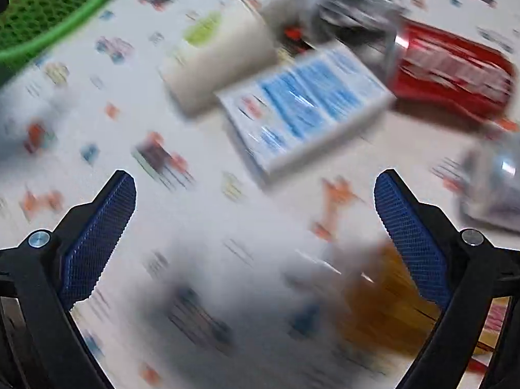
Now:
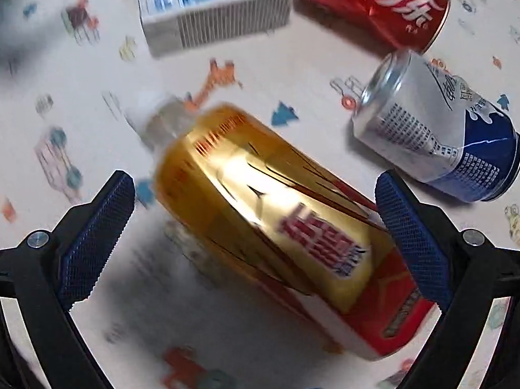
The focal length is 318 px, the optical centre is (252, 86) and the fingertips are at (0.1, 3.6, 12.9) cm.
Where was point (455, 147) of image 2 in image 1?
out of view
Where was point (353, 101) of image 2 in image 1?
[453, 181]
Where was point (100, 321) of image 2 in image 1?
out of view
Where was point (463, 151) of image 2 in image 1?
out of view
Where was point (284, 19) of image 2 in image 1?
[378, 121]
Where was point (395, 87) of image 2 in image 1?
[506, 174]
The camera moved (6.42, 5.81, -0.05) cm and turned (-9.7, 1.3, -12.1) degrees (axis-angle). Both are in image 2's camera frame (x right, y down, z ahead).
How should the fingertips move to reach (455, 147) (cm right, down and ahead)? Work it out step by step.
Match in image 1: out of view, so can't triangulate
Depth by eye ~ 14.5 cm
Right of the camera ~ 11.0 cm
Down from the camera ~ 3.3 cm
From the fingertips = (right, down, depth) - fingertips = (11.0, 3.3, 14.5) - (0.1, 3.6, 12.9) = (10.9, -0.3, 1.6) cm
Between the fingers? no
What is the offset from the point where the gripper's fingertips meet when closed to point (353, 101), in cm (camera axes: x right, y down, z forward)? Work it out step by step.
Match in image 1: (453, 181)
Lens distortion: too large to triangulate
Depth by eye ~ 21.6 cm
Right of the camera ~ 7.1 cm
Down from the camera ~ 1.0 cm
From the fingertips = (right, down, depth) - fingertips = (7.1, 1.0, 21.6) - (0.1, 3.6, 12.9) = (7.0, -2.6, 8.7) cm
Between the fingers? no
